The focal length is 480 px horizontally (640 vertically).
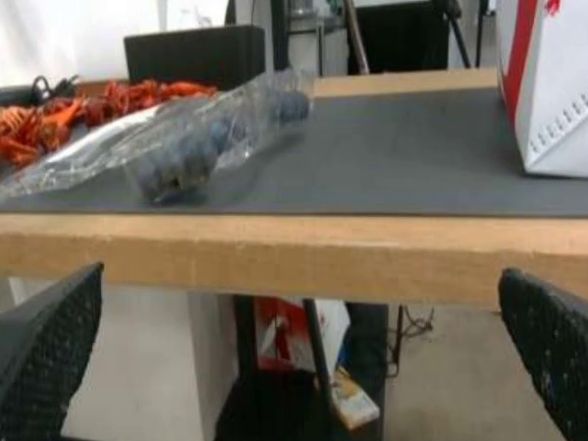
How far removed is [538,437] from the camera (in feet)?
4.212

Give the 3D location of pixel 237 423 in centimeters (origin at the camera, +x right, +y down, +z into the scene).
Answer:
(-15.3, 41.3, 125.5)

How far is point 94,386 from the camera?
1.201 m

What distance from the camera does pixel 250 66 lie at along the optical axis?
0.805 metres

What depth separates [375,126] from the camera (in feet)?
1.510

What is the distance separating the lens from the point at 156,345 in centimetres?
112.5

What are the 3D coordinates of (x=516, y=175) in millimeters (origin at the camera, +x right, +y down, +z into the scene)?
(134, -20, 300)

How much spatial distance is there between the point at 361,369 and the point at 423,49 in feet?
5.372

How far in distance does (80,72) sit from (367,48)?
2.020m

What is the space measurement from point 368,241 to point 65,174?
0.198 metres

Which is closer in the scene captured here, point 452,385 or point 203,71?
point 203,71

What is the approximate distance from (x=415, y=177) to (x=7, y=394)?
26.8cm

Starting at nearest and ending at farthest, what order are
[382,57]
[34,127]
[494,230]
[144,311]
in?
1. [494,230]
2. [34,127]
3. [144,311]
4. [382,57]

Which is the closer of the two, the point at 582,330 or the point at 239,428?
the point at 582,330

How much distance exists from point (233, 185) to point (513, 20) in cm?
21.1

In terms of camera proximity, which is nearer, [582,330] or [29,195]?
[582,330]

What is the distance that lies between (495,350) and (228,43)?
4.132 ft

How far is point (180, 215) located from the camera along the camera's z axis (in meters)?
0.278

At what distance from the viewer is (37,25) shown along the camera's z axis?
0.960 metres

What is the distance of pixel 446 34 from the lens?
2.268 metres

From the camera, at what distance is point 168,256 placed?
0.836 feet

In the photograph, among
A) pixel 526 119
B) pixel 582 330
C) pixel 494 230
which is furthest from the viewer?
pixel 526 119

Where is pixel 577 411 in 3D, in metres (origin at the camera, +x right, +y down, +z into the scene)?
(0.055, 0.028, 0.094)
